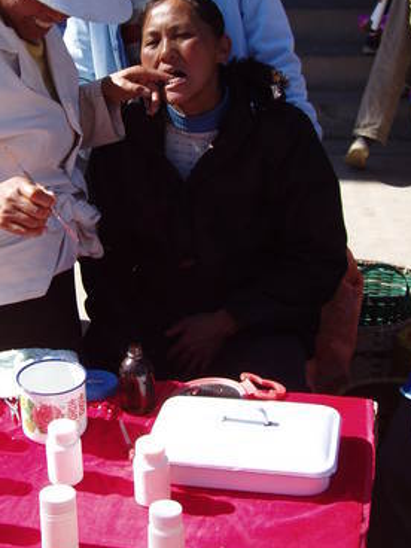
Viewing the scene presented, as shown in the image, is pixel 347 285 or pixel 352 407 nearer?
pixel 352 407

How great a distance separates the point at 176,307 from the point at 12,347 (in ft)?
1.60

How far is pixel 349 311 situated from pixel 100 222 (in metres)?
0.77

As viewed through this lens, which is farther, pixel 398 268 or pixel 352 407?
pixel 398 268

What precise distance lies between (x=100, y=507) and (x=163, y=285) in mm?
1055

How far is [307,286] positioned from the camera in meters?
2.56

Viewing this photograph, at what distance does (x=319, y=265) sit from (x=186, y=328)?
399 millimetres

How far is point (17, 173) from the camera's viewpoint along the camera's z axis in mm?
2208

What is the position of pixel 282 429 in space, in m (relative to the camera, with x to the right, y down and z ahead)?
(0.14, 0.29, 1.75)

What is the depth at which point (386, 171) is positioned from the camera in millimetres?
5488

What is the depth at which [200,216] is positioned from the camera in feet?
8.29

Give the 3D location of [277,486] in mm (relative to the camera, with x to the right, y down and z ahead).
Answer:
(125, 370, 1667)

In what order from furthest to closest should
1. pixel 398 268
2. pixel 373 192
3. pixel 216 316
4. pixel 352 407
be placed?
1. pixel 373 192
2. pixel 398 268
3. pixel 216 316
4. pixel 352 407

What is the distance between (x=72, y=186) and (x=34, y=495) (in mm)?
924

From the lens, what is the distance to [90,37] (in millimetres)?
2754

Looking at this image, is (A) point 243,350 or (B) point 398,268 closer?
(A) point 243,350

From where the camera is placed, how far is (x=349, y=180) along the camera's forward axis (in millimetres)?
5349

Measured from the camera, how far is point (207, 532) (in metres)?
1.58

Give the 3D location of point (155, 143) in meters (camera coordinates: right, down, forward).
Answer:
(-0.14, -0.36, 2.57)

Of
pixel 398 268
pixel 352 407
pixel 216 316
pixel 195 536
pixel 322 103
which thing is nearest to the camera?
pixel 195 536

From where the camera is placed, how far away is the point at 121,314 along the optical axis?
265 cm

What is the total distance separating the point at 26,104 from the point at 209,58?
1.77ft

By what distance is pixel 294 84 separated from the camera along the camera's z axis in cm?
270
